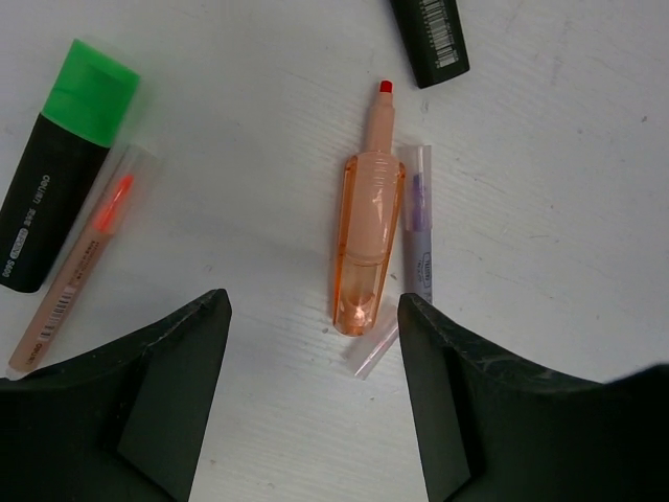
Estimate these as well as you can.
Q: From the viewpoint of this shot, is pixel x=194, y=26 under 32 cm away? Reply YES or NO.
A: YES
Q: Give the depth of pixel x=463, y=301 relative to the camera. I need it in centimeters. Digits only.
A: 21
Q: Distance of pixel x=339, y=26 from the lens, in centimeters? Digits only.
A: 17
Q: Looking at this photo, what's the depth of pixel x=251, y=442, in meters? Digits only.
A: 0.21
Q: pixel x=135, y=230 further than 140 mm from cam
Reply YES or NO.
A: YES
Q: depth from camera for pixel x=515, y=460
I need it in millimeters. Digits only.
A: 60
